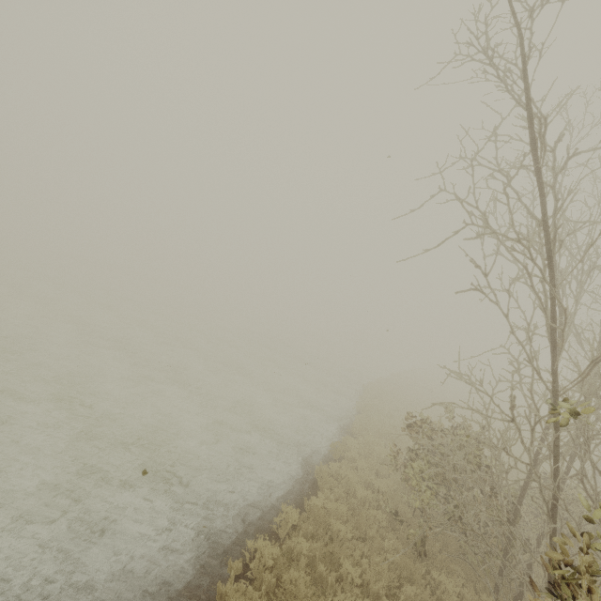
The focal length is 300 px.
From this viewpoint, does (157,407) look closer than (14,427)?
No

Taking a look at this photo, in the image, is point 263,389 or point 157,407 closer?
point 157,407

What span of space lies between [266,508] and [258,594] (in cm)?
260

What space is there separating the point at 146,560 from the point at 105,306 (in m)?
27.9

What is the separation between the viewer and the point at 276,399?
57.6ft

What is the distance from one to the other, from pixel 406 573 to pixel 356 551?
114 cm

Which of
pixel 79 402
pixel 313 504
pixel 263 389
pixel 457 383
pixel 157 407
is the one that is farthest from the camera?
pixel 457 383

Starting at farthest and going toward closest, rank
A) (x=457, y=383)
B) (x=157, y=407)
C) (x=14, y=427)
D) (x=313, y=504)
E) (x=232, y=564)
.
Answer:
(x=457, y=383) > (x=157, y=407) > (x=14, y=427) > (x=313, y=504) > (x=232, y=564)

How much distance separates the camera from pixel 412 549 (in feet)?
26.1

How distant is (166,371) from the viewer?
1719cm

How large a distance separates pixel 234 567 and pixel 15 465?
6313 mm

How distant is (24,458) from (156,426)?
152 inches

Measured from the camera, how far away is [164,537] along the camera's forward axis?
21.6 feet

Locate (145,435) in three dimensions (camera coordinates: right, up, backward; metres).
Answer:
(-5.46, -4.74, -10.56)

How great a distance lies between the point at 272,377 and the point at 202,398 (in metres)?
7.39

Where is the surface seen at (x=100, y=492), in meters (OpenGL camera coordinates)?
(-5.03, -4.82, -7.54)

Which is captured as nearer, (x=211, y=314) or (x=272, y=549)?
(x=272, y=549)

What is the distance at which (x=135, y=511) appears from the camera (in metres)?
7.16

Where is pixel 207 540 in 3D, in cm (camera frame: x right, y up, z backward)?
(-210, -540, -676)

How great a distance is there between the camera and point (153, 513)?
7207 mm
